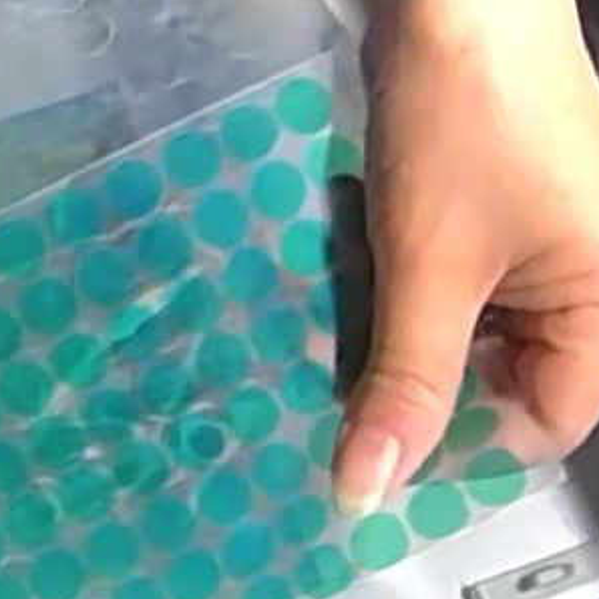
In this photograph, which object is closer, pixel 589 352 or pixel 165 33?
pixel 589 352

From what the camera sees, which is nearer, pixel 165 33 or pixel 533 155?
pixel 533 155

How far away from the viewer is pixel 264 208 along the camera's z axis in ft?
0.861

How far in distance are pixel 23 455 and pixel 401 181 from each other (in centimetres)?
9.6

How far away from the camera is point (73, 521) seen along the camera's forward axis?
0.269 metres

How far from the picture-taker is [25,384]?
26.3 cm

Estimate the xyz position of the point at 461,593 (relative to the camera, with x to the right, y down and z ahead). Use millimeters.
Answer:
(42, 76, 329)

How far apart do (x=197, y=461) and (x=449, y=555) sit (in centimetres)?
9.6

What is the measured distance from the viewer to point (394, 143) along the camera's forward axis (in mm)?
245

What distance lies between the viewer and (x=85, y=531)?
268 millimetres

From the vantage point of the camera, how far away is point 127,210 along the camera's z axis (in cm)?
26.1

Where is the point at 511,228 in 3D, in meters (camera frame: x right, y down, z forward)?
(0.039, -0.013, 0.239)

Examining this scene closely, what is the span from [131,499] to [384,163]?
8.7 cm

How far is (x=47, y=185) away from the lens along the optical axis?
25.8 cm

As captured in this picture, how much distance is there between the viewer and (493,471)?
247mm

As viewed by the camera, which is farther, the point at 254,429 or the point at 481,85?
the point at 254,429

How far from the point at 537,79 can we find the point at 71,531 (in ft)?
0.427

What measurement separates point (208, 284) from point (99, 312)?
0.023 meters

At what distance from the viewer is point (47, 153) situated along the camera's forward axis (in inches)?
10.33

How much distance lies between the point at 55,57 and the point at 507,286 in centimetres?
10.5

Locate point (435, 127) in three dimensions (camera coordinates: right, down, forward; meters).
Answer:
(0.025, -0.031, 0.240)
